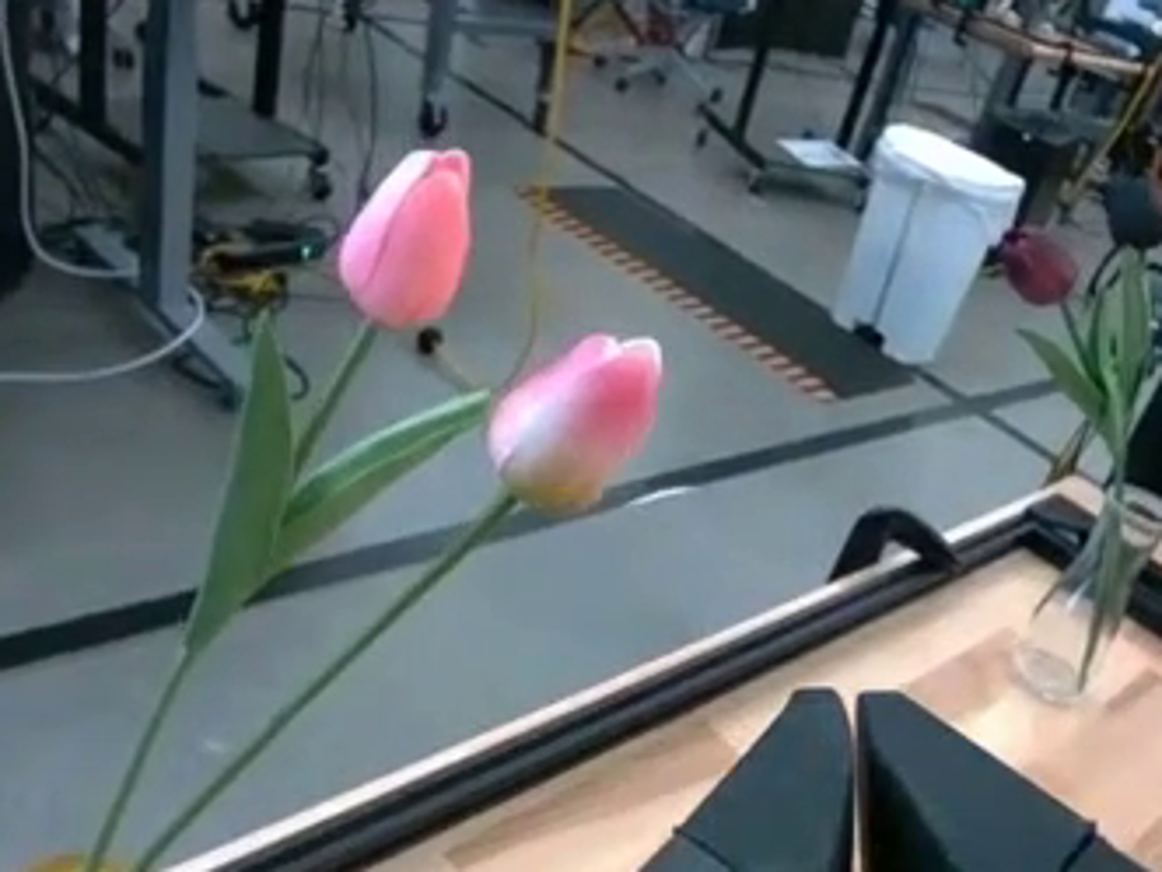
Input: Nudging the leaf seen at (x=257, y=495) so it sits nearer the image's vertical centre line means moving it which way, right or left?
A) left B) right
Output: B)
Input: Which side, left or right, should the arm veer to deliberately nudge the leaf?
A) left B) right
Output: A)
